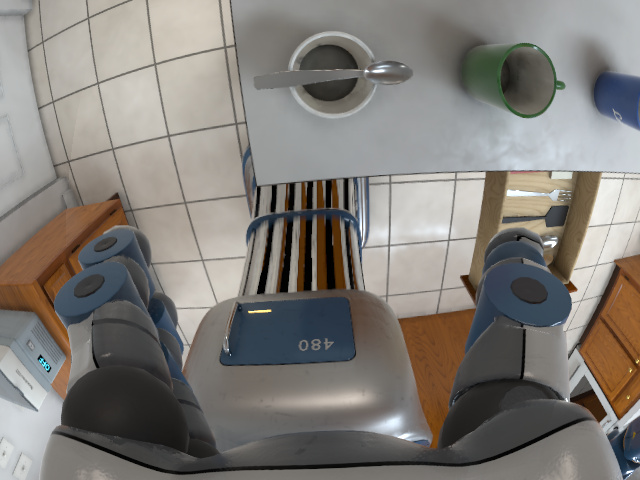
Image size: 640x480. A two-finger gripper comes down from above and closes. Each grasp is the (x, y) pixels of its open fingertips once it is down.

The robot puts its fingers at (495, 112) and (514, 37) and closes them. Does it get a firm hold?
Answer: Yes

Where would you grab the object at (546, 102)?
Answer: [[510, 116], [515, 38]]

